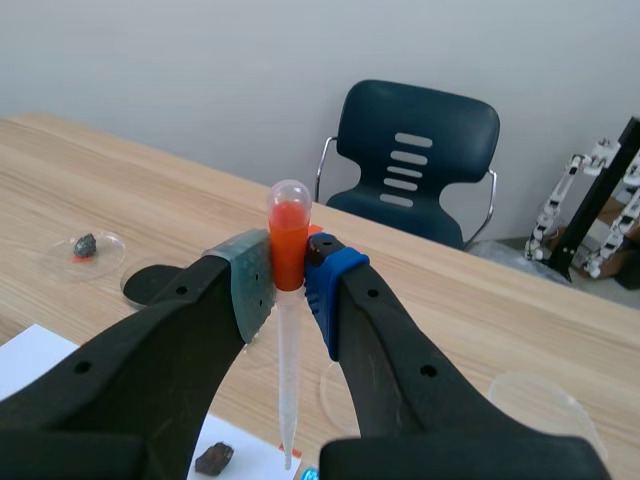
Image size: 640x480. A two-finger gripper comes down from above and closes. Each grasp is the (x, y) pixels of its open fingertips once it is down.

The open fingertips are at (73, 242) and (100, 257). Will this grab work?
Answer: Yes

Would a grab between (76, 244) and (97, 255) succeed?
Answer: Yes

